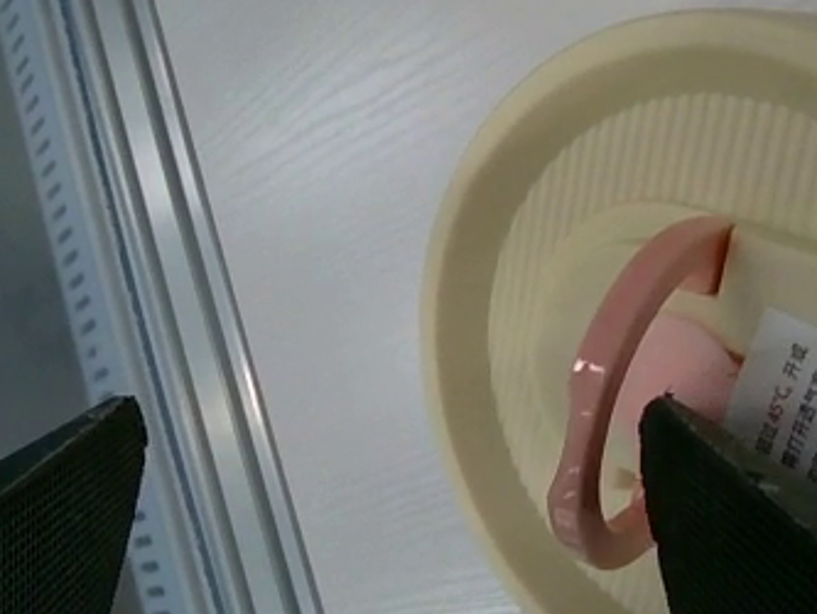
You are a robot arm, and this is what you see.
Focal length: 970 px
**What's the approach-axis offset to the pink lid handle from the fingertips in inches? Just the number.**
0.6

**can u tell if the pink lid handle is left or right of gripper**
right

**How much lateral travel brings the tool tip in line with the small white label in inches?**
2.3 right

